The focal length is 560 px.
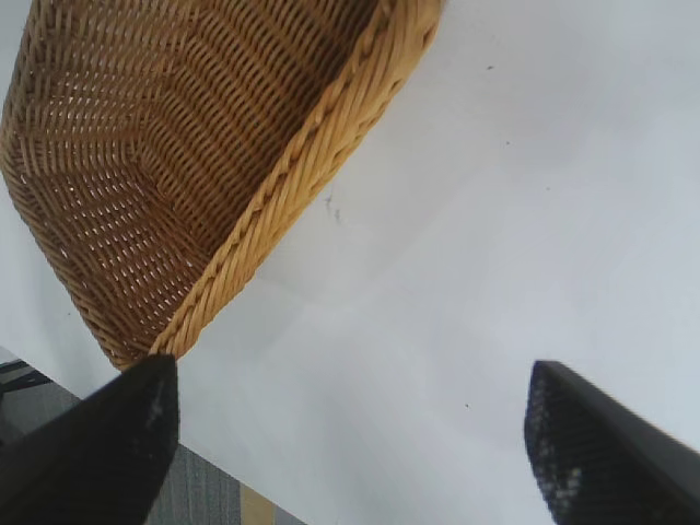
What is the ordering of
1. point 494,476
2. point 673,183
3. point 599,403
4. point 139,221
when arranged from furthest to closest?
1. point 139,221
2. point 494,476
3. point 673,183
4. point 599,403

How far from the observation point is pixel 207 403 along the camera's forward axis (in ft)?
1.365

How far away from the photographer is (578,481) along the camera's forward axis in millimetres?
99

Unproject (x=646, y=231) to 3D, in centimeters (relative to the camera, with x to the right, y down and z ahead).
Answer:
(12.0, -0.8, 23.2)

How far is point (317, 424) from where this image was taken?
1.171ft

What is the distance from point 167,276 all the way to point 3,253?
0.303 m

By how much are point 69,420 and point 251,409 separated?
31.5 centimetres

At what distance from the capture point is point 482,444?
29.4cm

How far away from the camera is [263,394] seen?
38.0 centimetres

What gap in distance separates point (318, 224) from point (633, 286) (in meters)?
0.165

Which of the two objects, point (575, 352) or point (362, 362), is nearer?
point (575, 352)

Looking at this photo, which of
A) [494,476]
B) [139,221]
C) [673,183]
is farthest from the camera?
[139,221]

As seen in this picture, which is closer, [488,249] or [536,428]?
[536,428]

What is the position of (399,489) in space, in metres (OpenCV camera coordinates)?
(0.027, 0.140, 0.331)

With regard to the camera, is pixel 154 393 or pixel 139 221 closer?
pixel 154 393

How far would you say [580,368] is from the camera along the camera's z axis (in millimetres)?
258

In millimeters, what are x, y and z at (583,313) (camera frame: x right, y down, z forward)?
(103, 28, 252)

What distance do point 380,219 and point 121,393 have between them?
0.213 meters

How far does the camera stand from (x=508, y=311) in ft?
0.889

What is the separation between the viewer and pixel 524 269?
0.262 m

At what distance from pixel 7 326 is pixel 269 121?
0.437 meters

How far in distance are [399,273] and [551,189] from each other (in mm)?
90

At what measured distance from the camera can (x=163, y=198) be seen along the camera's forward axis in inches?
14.75
